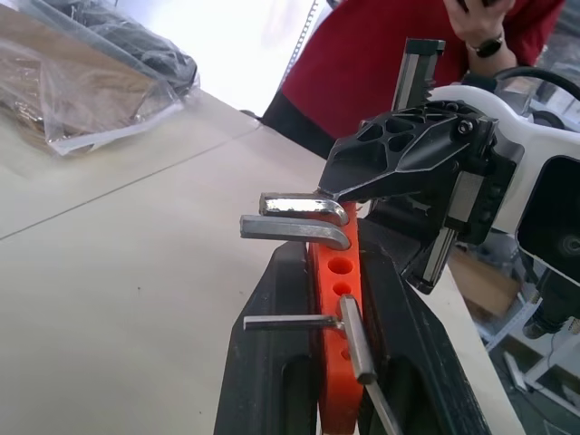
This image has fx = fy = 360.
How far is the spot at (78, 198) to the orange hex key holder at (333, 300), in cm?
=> Straight line: 26.1 cm.
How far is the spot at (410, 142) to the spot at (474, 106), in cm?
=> Straight line: 5.5 cm.
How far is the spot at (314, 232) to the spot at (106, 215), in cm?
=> Straight line: 24.1 cm.
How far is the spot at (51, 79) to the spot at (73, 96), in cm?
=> Straight line: 2.3 cm.
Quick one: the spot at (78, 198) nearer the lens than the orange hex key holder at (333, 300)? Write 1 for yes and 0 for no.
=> 0
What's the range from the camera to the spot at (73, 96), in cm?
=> Depth: 31.6 cm.
